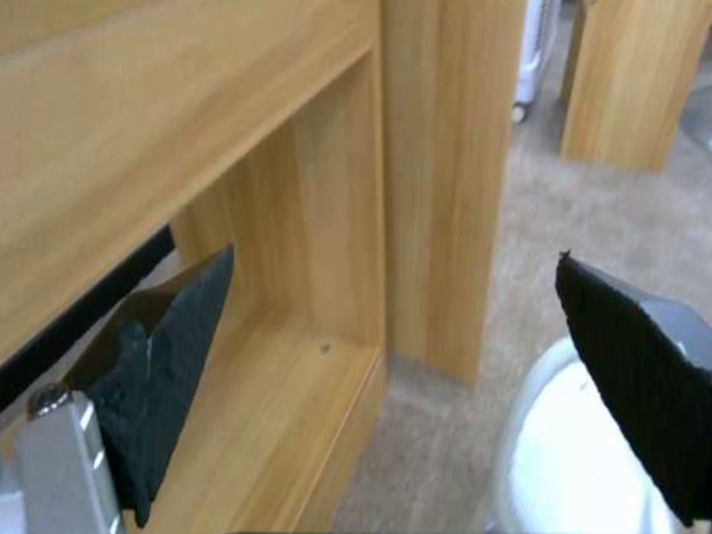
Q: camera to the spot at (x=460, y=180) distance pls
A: 0.511m
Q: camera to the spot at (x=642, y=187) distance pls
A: 0.946m
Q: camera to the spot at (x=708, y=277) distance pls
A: 0.737m
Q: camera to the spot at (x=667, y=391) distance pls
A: 0.080m
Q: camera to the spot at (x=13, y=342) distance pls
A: 0.170m
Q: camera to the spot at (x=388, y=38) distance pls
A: 0.472m
